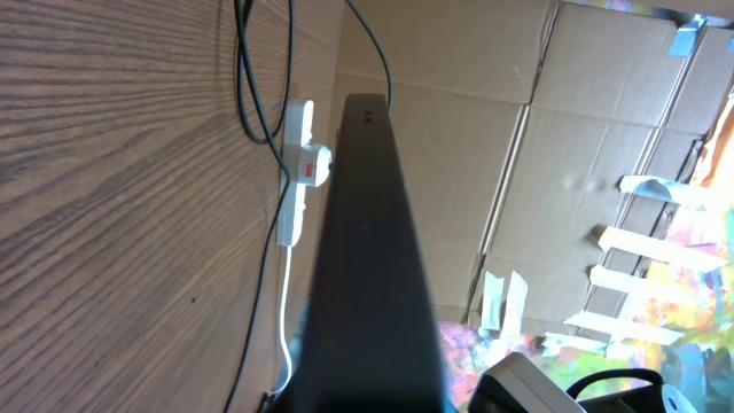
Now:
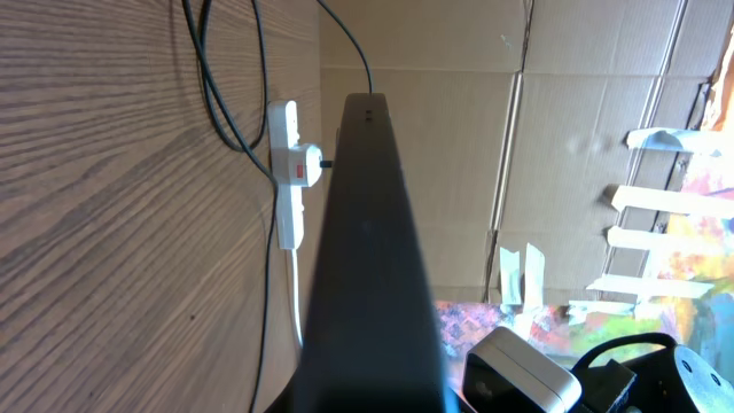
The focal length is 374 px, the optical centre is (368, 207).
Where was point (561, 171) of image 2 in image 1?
[554, 205]
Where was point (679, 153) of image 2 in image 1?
[667, 203]
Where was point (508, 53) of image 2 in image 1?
[519, 84]
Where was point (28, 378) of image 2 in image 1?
[47, 337]
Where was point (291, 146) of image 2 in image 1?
[303, 144]
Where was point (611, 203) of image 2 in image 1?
[598, 242]
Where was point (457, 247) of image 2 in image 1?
[444, 265]
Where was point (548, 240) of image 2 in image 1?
[533, 270]
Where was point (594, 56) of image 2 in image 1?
[600, 100]
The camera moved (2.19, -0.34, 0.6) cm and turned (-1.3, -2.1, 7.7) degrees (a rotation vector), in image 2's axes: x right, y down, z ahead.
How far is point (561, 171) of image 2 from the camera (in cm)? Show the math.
In image 1: (554, 205)
Lens distortion: small
Without the rotation = (554, 205) rotated by (1.3, 2.1, -7.7) degrees = (569, 170)
Disparity in x = 569 - 561 = 8 px, too small to triangulate
Depth by eye ≈ 90.0 cm
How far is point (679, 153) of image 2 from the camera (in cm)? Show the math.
In image 1: (667, 203)
Lens distortion: small
Without the rotation = (667, 203) rotated by (1.3, 2.1, -7.7) degrees = (687, 152)
Disparity in x = 687 - 679 = 8 px, too small to triangulate
Depth by eye ≈ 87.0 cm
